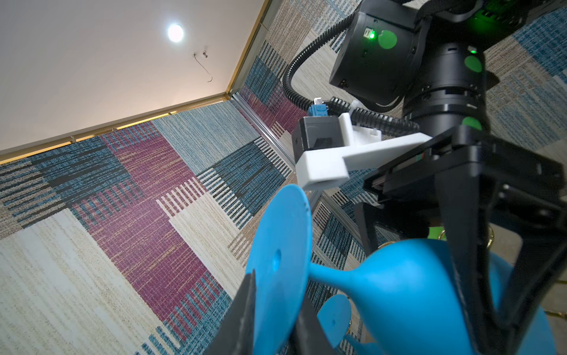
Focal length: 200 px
In this image, the depth of the surface at (65,167) is roughly 44.9 cm.
In this photo, of the surface at (448,333) and the surface at (506,138), the one closer to the camera is the surface at (448,333).
For the surface at (496,122) versus the surface at (405,25), the deeper object is the surface at (496,122).
In terms of distance to the camera, between the surface at (113,331) and the surface at (326,324) the larger belongs to the surface at (113,331).
